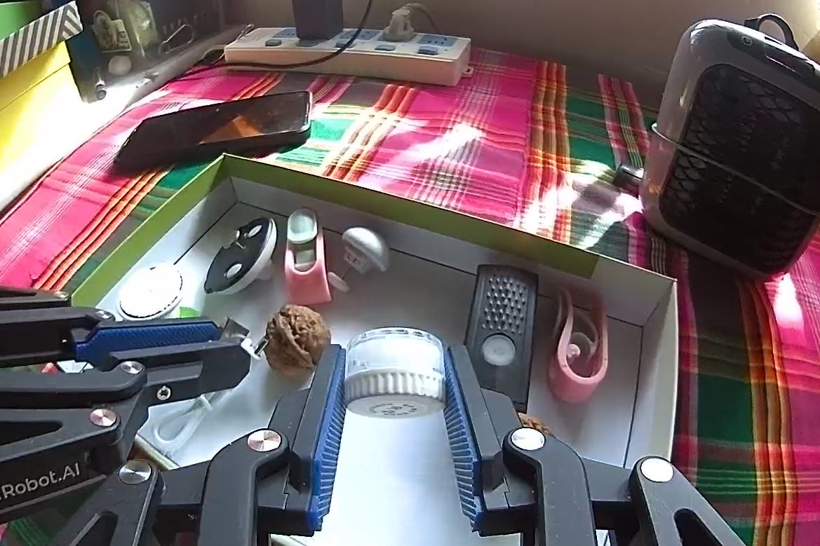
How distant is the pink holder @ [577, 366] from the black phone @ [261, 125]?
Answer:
I get 10.3in.
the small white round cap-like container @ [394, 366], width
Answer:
Roughly 1.0in.
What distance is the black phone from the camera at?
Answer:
11.8in or so.
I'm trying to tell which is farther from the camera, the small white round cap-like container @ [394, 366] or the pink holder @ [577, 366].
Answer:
My answer is the pink holder.
